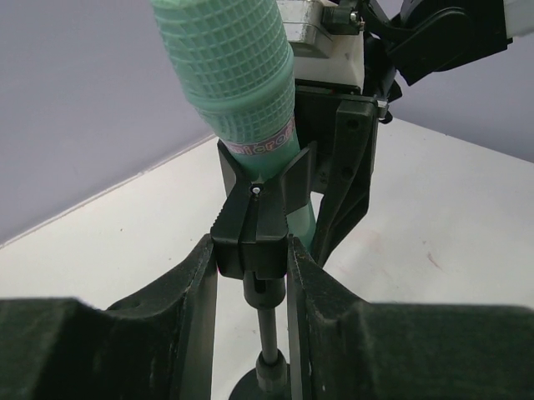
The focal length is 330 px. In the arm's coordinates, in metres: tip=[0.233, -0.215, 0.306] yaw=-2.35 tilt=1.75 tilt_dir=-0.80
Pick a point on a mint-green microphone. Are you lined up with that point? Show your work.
Mint-green microphone: at (229, 49)
Going straight down, the gripper lands at: (255, 245)
Gap right in the picture ≈ 0.001 m
Gap up in the picture ≈ 0.013 m
Picture right, in the arm's axes = (cos(yaw), sin(yaw)) = (cos(-2.35), sin(-2.35)) = (-0.703, -0.711)
Picture up, in the arm's axes = (-sin(yaw), cos(yaw)) = (0.711, -0.703)
Move = gap right × picture right + gap up × picture up = 0.001 × (-0.703, -0.711) + 0.013 × (0.711, -0.703) = (0.009, -0.010) m
Goal = tip + move = (0.233, -0.215) + (0.009, -0.010) = (0.242, -0.225) m
Length of the move = √(0.009² + (-0.010)²) = 0.013 m
Lined up (within 0.02 m)? 0.013 < 0.02, so yes
